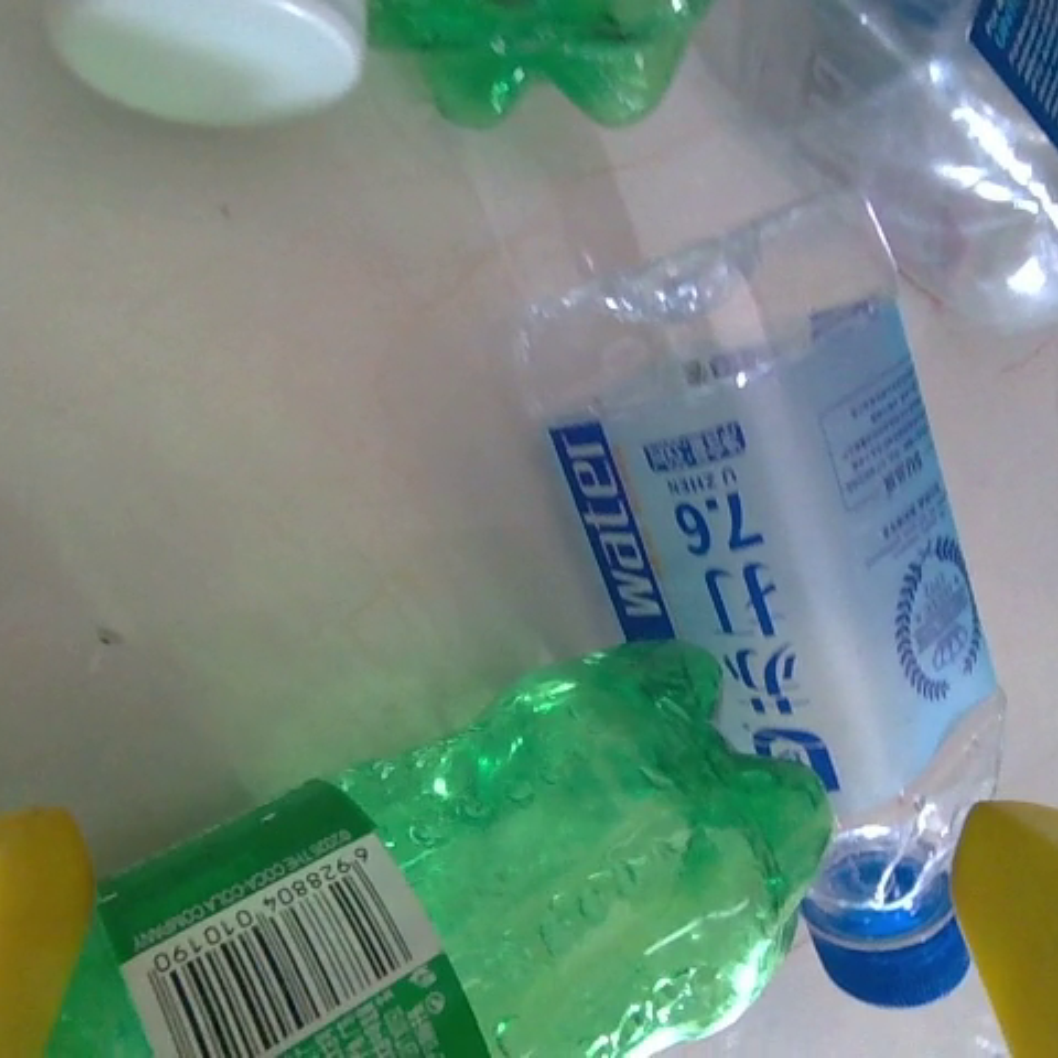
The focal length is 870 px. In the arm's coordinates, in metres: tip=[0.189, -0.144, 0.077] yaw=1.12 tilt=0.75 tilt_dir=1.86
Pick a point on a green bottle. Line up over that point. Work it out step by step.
Green bottle: pixel (574, 876)
Where the gripper would land: (303, 743)
Offset right in the picture ≈ 0.019 m
Offset up in the picture ≈ -0.011 m
Picture right, in the arm's axes = (cos(yaw), sin(yaw)) = (cos(1.12), sin(1.12)) = (0.436, 0.900)
Picture up, in the arm's axes = (-sin(yaw), cos(yaw)) = (-0.900, 0.436)
Move = offset right * picture right + offset up * picture up = 0.019 * (0.436, 0.900) + (-0.011) * (-0.900, 0.436) = (0.018, 0.012) m
Goal = tip + move = (0.189, -0.144) + (0.018, 0.012) = (0.207, -0.132) m
Length of the move = sqrt(0.018^2 + 0.012^2) = 0.022 m
Lined up already (within 0.02 m)? 0.022 >= 0.02, so no
